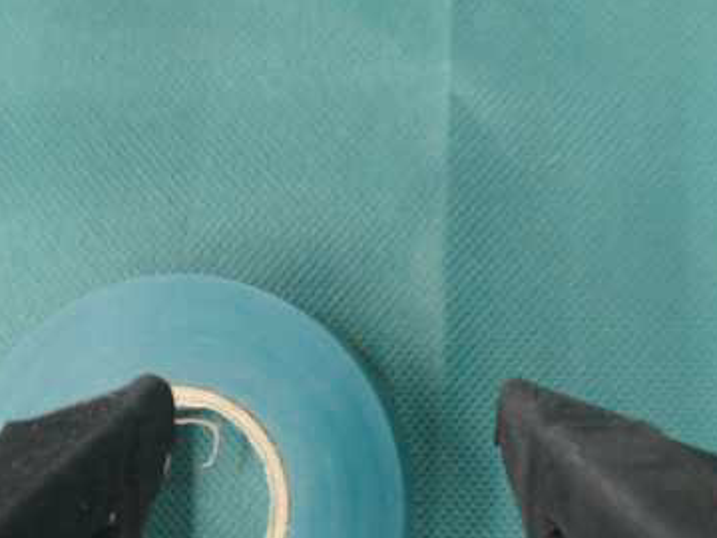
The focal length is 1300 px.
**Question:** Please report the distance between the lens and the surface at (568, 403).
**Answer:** 13.7 cm

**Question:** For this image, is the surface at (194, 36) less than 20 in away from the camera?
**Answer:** Yes

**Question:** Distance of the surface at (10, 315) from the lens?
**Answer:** 22.9 cm

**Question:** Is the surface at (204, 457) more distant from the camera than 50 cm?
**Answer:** No

